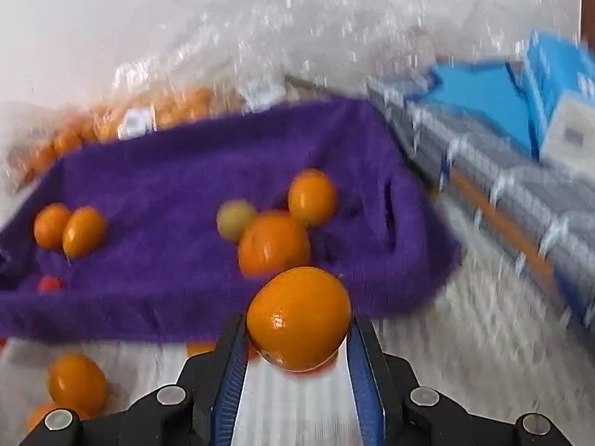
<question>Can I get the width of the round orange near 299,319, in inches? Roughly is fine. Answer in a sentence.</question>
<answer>I'd estimate 1 in.</answer>
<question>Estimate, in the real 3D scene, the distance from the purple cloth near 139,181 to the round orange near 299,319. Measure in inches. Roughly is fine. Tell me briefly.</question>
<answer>approx 11 in</answer>
